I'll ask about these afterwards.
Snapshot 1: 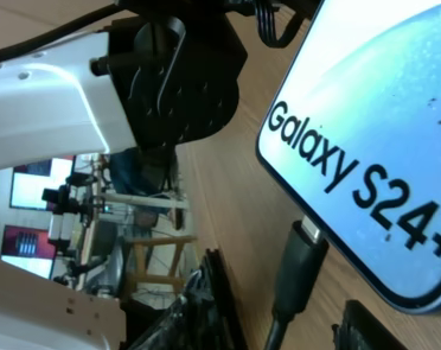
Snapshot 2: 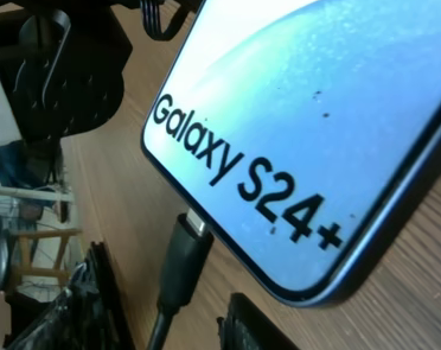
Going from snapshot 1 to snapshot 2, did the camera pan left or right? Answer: Right
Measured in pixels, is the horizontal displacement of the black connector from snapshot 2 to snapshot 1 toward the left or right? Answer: Right
